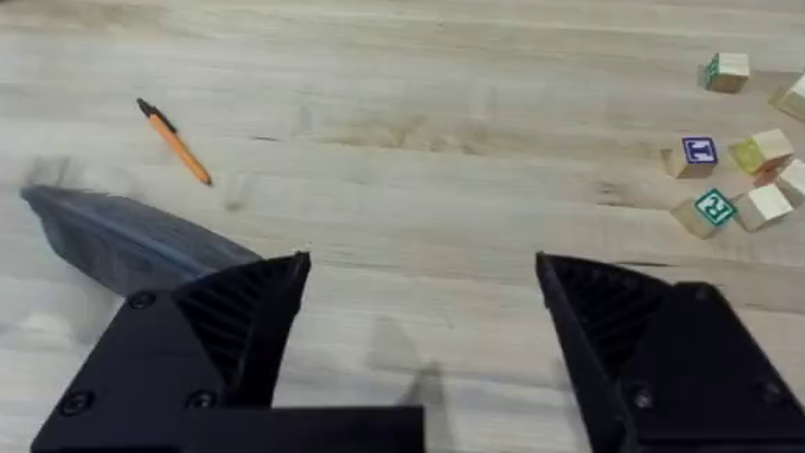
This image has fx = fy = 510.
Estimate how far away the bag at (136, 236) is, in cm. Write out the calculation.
Actual size ≈ 8.4 cm
Edges: (115, 292), (148, 205)
Apparent size = √((148 − 115)² + (292 − 205)²) = 93 px
Depth = focal length × actual size ÷ apparent size = 510 × 8.4 ÷ 93 = 46.1 cm
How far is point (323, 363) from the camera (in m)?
0.453
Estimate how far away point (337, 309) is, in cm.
47.2
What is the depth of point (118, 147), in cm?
56.0
